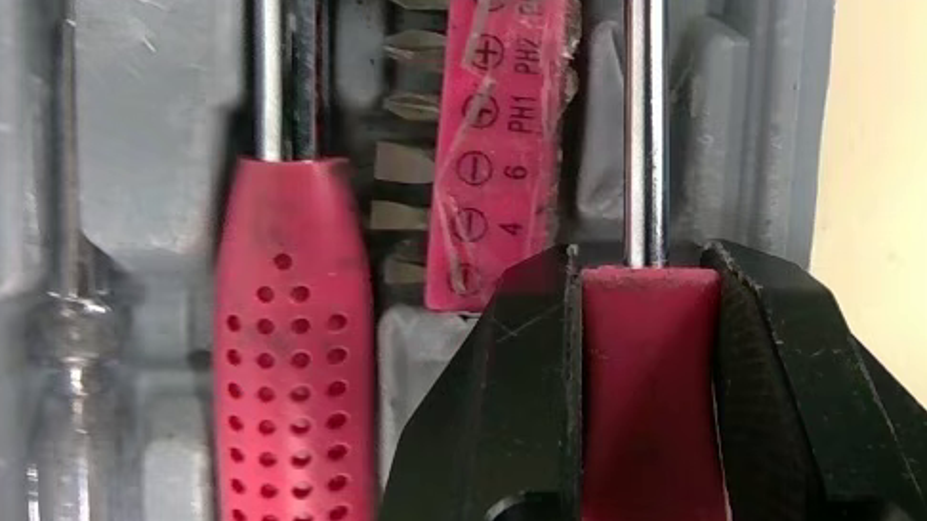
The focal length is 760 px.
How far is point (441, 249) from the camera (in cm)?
10.4
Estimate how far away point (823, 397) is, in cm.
6.5
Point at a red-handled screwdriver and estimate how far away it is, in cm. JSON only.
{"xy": [643, 42], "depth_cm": 10.1}
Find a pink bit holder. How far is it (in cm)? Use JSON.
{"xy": [504, 117], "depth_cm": 10.3}
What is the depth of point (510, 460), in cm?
6.0
